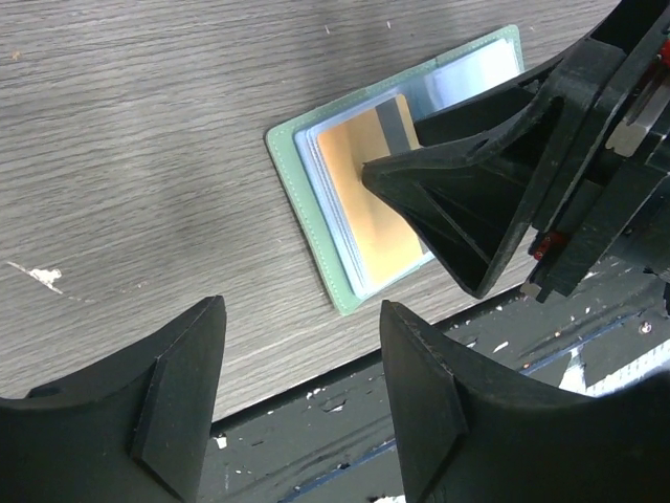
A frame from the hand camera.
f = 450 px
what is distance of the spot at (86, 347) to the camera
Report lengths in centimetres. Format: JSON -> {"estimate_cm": 19.3}
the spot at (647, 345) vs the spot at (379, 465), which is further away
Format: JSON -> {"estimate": "spot at (647, 345)"}
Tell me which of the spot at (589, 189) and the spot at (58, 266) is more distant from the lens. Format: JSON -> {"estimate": "spot at (58, 266)"}
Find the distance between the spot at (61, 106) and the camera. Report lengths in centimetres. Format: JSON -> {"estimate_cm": 17.0}
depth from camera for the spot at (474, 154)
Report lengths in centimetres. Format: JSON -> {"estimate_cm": 15.6}
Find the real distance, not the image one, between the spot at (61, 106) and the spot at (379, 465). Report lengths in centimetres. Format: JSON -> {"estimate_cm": 26.3}
